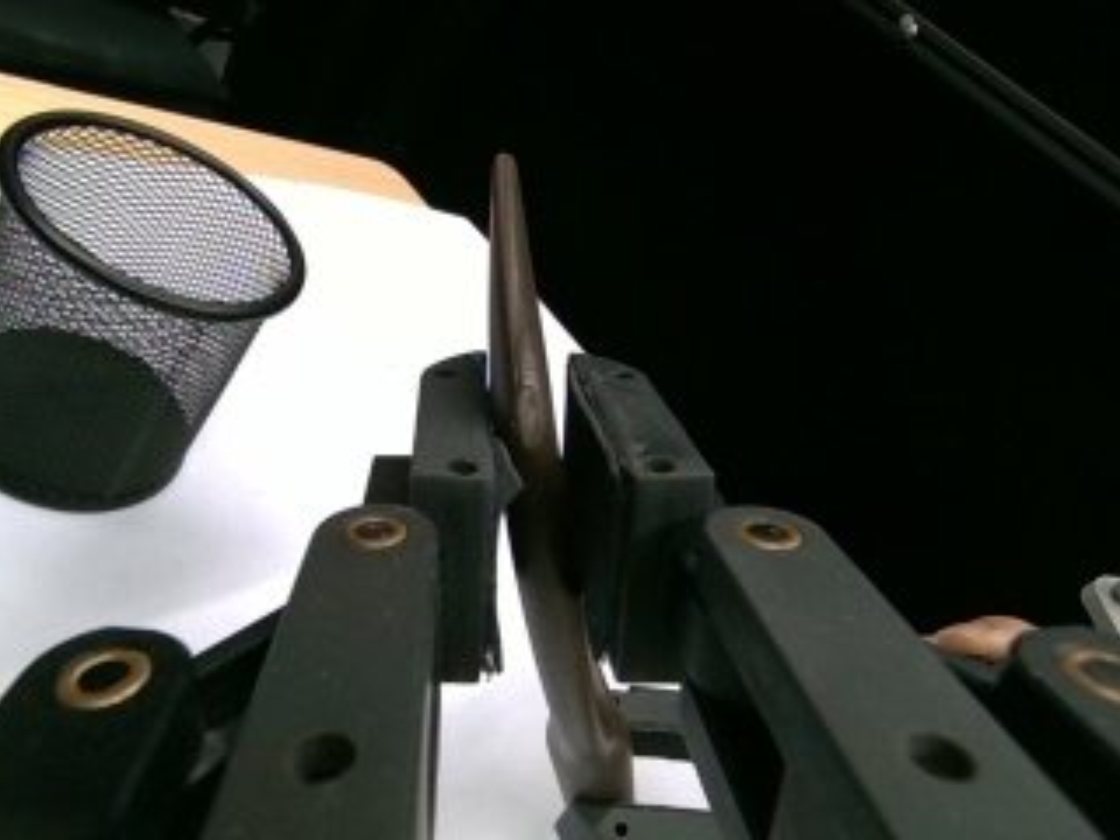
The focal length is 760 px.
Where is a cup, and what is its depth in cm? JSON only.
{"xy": [75, 327], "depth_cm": 20.4}
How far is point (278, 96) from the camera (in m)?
1.437
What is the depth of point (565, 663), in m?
0.119
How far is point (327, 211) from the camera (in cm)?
50.8
